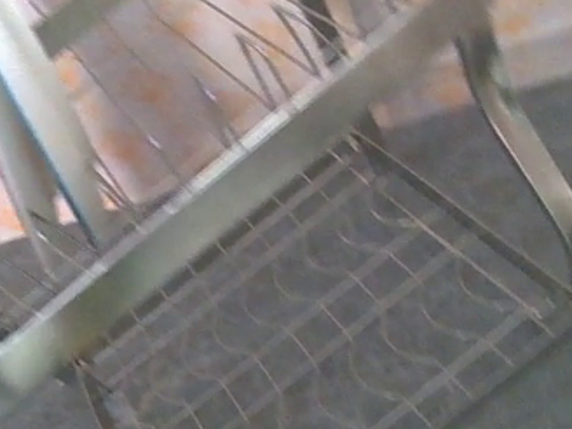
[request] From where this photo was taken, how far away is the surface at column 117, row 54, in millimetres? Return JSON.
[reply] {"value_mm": 680}
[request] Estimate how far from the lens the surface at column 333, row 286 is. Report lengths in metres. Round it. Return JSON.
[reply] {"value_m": 0.64}
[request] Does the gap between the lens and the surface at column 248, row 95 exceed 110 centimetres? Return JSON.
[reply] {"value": false}
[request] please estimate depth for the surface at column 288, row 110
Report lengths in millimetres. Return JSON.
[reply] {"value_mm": 293}
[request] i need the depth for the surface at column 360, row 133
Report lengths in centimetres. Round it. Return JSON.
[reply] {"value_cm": 69}
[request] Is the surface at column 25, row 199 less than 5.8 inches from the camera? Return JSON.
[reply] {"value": false}
